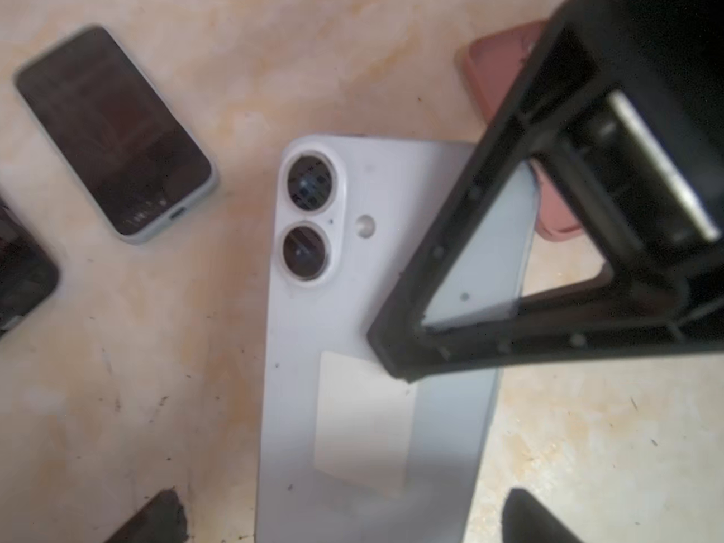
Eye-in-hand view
Would shoving the phone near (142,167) leftward bring it closer to the middle of the picture?
Options: yes | no
no
If someone accidentally deleted half the image and the part of the pink case near (492,62) vanished, which half went, right or left?
Options: right | left
right
If the robot grabbed at the view's centre and missed the phone, which way should the next attempt move, left or right?
Options: right | left
left
